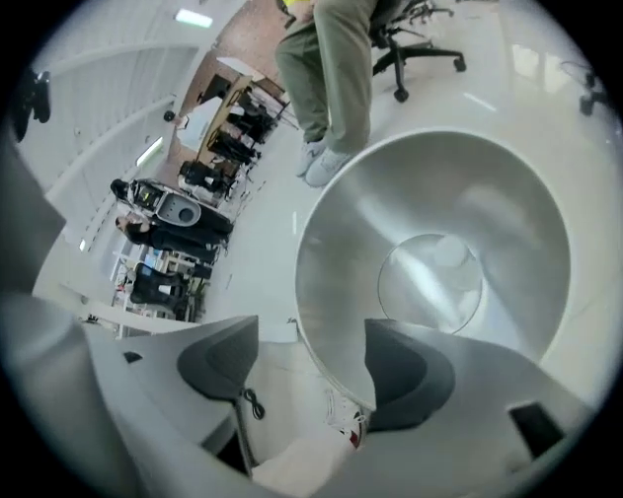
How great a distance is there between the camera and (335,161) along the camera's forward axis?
1.694ft

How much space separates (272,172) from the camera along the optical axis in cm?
132.2

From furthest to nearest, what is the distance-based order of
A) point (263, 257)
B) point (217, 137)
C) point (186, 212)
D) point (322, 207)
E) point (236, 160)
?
point (236, 160)
point (217, 137)
point (186, 212)
point (263, 257)
point (322, 207)

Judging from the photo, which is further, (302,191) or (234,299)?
(234,299)

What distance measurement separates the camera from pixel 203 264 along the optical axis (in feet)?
6.573

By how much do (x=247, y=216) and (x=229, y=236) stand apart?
0.538m

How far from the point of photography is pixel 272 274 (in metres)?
0.751

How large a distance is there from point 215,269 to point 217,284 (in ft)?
1.236

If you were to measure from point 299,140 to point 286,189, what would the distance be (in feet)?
1.836

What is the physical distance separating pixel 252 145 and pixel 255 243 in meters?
3.236

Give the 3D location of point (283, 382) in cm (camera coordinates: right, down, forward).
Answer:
(-10.9, 53.9, 48.3)

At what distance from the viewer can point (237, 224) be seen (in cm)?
162.7

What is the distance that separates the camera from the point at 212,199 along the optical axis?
4.587 m

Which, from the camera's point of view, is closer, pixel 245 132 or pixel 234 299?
pixel 234 299

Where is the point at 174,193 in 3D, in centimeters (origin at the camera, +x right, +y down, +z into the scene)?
(-138.9, -55.4, 113.6)

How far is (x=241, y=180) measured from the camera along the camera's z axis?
2.514 metres

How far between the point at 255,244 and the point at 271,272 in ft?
1.222

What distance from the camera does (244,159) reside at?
6.897 feet

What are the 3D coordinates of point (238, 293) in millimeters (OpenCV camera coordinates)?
(-532, 327, 1006)

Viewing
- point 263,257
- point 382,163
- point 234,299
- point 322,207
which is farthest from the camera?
point 234,299

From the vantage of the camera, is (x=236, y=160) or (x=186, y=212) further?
(x=236, y=160)

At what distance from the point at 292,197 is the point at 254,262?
49.2cm

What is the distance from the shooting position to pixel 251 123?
7.226 ft
